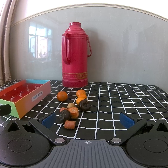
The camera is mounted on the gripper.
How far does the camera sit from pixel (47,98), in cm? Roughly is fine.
37
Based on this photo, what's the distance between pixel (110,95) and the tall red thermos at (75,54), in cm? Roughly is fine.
25
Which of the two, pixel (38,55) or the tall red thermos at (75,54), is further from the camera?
pixel (38,55)
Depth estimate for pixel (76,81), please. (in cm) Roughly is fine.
49
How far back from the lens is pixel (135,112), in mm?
273
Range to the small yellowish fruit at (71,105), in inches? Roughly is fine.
11
